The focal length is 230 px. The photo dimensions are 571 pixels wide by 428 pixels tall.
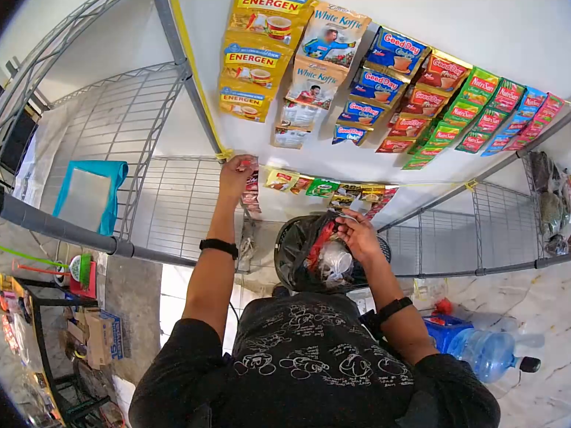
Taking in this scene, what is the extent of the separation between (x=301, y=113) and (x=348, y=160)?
276 mm

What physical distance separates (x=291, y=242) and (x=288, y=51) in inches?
31.52

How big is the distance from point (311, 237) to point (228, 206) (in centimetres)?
51.8

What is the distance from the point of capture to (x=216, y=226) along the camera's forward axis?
45.9 centimetres

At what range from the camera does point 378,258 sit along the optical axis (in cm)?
47.7

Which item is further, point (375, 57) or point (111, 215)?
point (375, 57)

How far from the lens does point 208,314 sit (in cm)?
33.7

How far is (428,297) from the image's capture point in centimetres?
135.8

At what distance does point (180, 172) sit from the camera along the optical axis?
676 mm

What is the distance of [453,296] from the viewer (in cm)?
129.4

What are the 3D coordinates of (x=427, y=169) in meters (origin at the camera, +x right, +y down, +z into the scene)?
(0.493, -0.154, 0.664)

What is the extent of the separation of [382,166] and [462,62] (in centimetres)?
48.5

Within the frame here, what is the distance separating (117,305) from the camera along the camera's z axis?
130.6 cm

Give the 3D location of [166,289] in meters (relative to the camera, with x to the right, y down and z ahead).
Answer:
(-0.829, 0.518, 1.346)

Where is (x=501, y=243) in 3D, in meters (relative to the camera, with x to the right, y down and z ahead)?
(0.804, 0.116, 0.547)

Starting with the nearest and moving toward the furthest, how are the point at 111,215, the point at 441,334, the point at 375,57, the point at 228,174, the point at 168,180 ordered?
the point at 111,215 → the point at 375,57 → the point at 228,174 → the point at 168,180 → the point at 441,334

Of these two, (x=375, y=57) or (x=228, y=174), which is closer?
(x=375, y=57)

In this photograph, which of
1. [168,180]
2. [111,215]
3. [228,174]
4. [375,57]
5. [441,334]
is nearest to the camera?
[111,215]

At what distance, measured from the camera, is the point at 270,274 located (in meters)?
1.406

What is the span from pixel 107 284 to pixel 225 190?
5.637 feet

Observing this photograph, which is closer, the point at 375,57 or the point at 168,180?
the point at 375,57

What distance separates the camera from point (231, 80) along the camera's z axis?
1.120ft

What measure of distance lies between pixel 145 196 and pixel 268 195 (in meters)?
0.593
